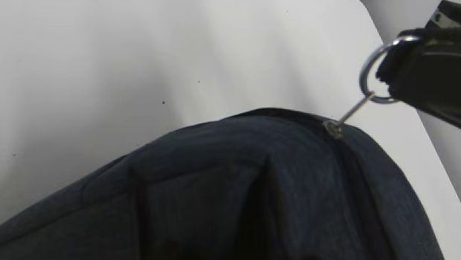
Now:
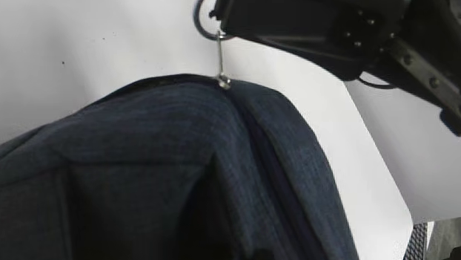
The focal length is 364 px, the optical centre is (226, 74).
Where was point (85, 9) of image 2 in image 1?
[185, 52]
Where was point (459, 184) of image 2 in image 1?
out of view
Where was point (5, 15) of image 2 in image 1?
[119, 55]
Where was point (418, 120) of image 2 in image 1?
out of view
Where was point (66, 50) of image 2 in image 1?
[165, 90]
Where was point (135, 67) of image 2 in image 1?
[224, 111]
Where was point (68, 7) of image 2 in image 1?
[171, 50]
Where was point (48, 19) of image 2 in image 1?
[153, 61]
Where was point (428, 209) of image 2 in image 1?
out of view
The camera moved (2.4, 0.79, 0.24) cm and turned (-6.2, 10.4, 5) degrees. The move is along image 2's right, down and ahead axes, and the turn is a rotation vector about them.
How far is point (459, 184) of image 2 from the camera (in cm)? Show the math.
Same point in image 1: out of view, so can't triangulate
Depth by eye: about 68.0 cm
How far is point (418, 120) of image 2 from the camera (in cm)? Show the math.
Same point in image 1: out of view, so can't triangulate
Depth by eye: about 69.9 cm
